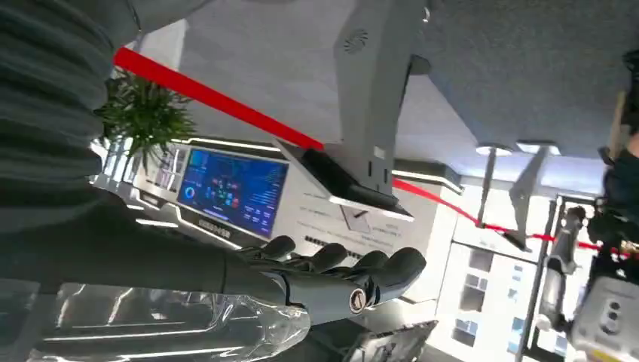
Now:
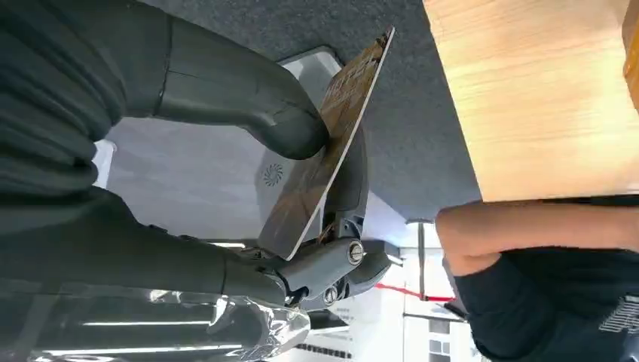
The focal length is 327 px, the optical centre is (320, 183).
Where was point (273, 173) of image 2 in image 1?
[355, 39]
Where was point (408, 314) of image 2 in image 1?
[455, 241]
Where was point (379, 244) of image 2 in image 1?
[439, 169]
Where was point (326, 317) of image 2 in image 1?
[393, 203]
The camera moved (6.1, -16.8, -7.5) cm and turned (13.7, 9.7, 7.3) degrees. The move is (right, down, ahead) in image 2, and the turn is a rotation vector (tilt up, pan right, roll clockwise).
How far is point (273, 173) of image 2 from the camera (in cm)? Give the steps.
Match in image 1: (355, 39)
Lens distortion: small
With the camera's turn undone = (355, 39) rotated by (-13.7, -9.7, -7.3) degrees = (286, 125)
Parallax in y = 125 − 173 = -48 px
Pixels from centre = 125 − 183 = -58 px
Depth = (focal length × move down − pixels from centre × move ahead) / parallax = (327 × (-16.8) − (-58) × (-7.5)) / (-48) = (-5493.6 − 435) / (-48) = -5928.6 / (-48) = 123.5 cm
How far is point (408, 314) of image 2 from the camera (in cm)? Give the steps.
Match in image 1: (455, 241)
Lens distortion: small
With the camera's turn undone = (455, 241) rotated by (-13.7, -9.7, -7.3) degrees = (412, 306)
Parallax in y = 306 − 314 = -8 px, too small to triangulate
Estimated depth ≈ 538.9 cm
